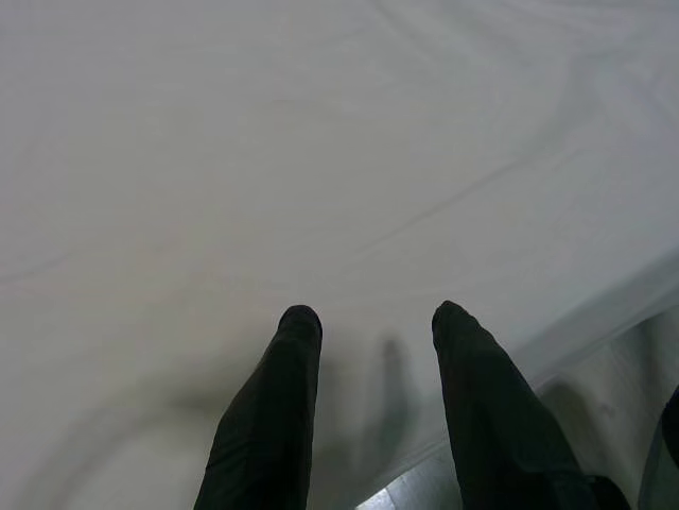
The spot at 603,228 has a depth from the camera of 19.9 cm.
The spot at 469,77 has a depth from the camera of 22.7 cm.
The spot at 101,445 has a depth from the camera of 15.6 cm.
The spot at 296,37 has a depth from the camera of 23.3 cm.
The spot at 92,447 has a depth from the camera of 15.5 cm.
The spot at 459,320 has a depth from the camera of 9.2 cm.
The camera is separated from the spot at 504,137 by 21.4 cm.
